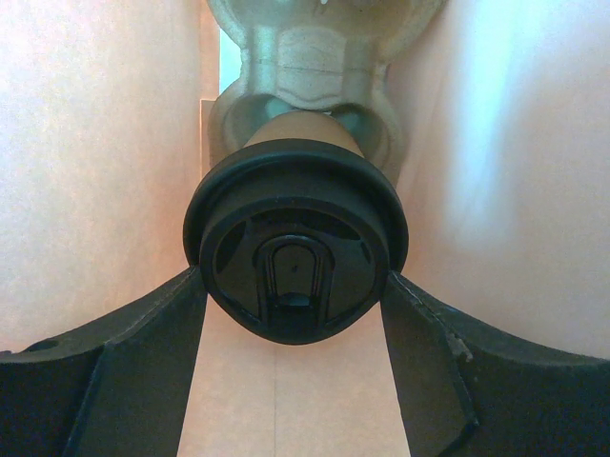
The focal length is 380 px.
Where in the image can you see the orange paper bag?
(96,171)

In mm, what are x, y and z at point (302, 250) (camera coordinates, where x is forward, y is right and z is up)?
(132, 2, -7)

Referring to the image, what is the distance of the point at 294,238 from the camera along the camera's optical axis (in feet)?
0.418

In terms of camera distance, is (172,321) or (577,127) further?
(577,127)

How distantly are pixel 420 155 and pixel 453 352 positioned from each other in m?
0.171

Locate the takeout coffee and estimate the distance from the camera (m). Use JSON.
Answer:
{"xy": [296, 219], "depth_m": 0.125}

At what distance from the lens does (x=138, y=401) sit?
8.5cm

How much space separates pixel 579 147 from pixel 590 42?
4.9 centimetres

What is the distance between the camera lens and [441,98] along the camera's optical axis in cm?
20.9

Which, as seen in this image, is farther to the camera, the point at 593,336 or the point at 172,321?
the point at 593,336

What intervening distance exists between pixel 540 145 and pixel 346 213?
146 millimetres

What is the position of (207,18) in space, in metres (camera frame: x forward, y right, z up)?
(0.242, -0.059, 0.140)

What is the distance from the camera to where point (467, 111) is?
0.676 ft

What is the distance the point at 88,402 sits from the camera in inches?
2.55

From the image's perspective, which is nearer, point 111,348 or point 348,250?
point 111,348

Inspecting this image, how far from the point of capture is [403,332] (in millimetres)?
115

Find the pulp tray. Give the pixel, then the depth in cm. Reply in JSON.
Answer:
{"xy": [305, 49], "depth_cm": 18.9}

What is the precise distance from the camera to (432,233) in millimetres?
250

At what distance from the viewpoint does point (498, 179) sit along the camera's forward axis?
21.6 cm

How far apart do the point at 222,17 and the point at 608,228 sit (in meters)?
0.234
